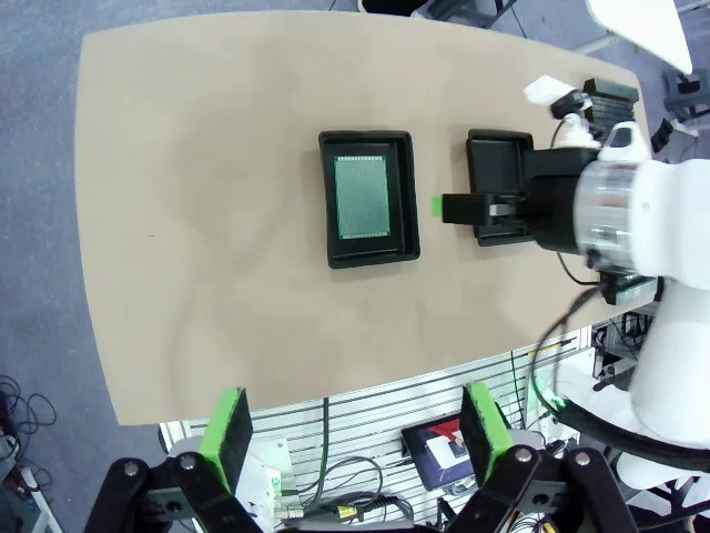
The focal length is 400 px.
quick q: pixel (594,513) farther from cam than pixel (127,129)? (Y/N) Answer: N
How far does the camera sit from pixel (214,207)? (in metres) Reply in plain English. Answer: The distance between the lens and pixel (214,207) is 0.518 m.
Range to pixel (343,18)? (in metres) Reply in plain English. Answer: Judging by eye, pixel (343,18) is 0.536 m from the camera.
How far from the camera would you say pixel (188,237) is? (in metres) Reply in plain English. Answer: Seen from the camera, pixel (188,237) lies at a depth of 0.511 m.
